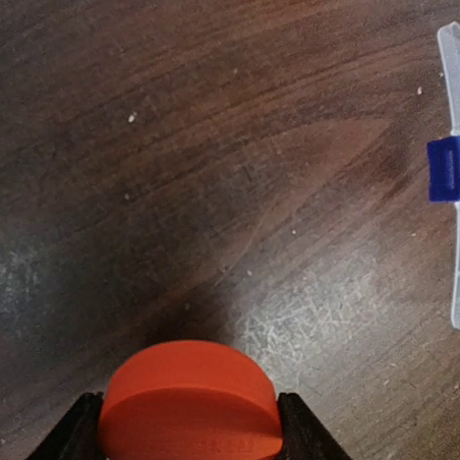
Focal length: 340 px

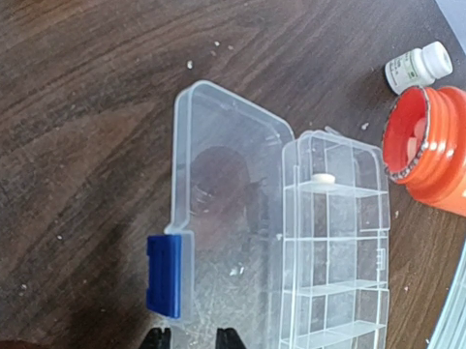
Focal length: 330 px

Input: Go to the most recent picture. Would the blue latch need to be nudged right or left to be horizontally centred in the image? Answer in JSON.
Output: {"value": "right"}
